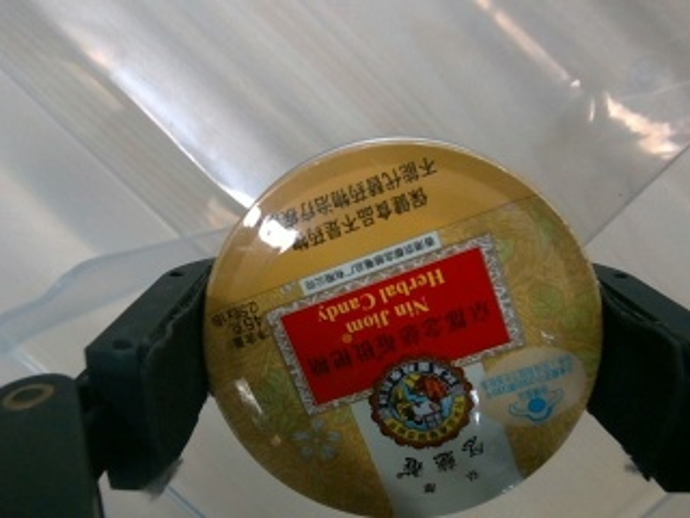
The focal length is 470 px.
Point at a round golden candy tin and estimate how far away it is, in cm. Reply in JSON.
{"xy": [404, 326], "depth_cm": 7.6}
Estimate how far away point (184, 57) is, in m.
0.158
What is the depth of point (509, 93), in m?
0.155
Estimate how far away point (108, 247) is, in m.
0.168
